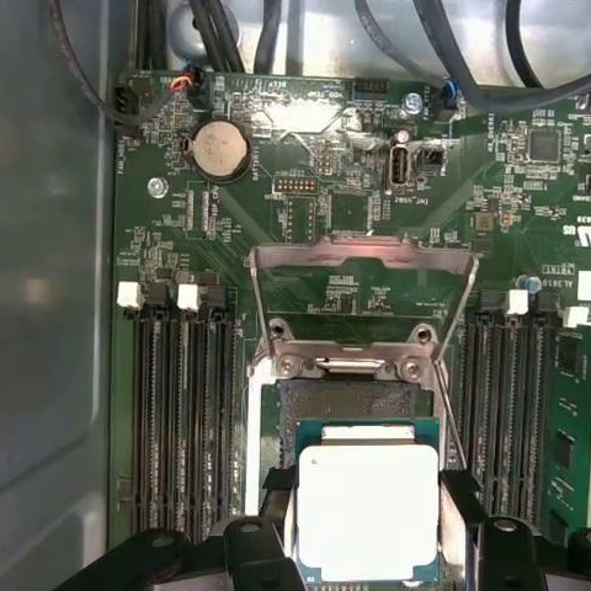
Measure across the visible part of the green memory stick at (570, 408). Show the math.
Physical size ≈ 7.1 cm
Opposite edges: (564, 530), (574, 331)
Size in pixels = √((574 − 564)² + (530 − 331)²) = 199 px
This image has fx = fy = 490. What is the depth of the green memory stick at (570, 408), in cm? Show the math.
Depth = focal length × physical size ÷ size in pixels = 490 × 7.1 ÷ 199 = 17.5 cm
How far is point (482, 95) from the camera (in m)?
0.165
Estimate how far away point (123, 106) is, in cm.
17.6
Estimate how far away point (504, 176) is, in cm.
18.8
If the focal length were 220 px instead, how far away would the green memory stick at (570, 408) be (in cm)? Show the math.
Depth = focal length × physical size ÷ size in pixels = 220 × 7.1 ÷ 199 = 7.8 cm
